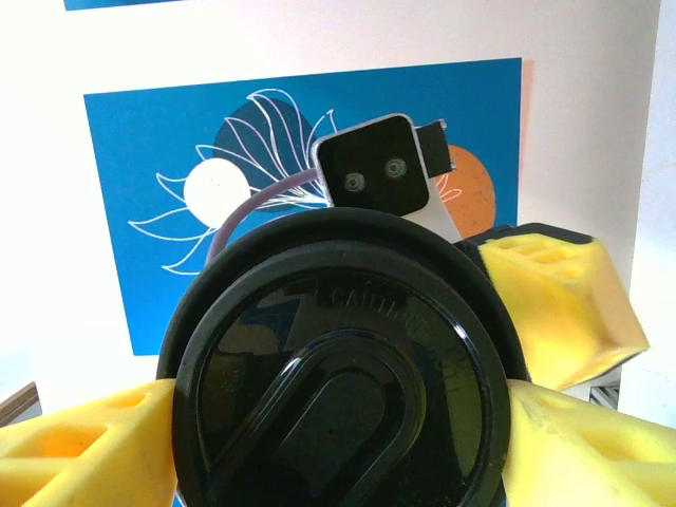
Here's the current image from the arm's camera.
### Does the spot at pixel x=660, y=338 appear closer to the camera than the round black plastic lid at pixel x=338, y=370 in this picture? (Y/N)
N

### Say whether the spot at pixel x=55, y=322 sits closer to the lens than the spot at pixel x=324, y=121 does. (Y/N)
N

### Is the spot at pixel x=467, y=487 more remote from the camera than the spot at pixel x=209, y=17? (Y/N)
N

